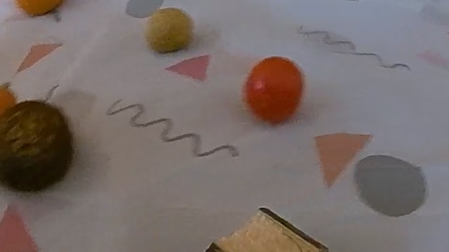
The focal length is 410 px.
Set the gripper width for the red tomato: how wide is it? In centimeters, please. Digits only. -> 2.4
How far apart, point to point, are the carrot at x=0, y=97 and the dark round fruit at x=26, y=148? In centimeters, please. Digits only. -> 5.0
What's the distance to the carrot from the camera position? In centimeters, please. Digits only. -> 16.4
